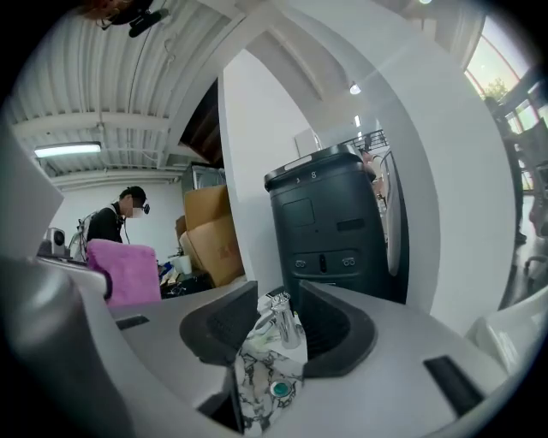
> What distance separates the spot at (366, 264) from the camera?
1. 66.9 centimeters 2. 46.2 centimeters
2.
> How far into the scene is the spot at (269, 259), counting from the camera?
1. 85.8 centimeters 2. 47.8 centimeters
1.
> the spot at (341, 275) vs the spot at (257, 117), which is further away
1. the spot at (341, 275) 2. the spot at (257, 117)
2.
